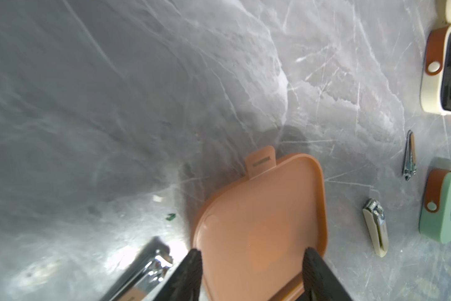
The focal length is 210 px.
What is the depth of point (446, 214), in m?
0.320
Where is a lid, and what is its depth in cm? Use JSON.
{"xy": [263, 219], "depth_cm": 15.5}
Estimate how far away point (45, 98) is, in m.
0.093
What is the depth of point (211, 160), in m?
0.137
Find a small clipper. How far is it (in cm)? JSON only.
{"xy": [410, 143], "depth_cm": 27.8}
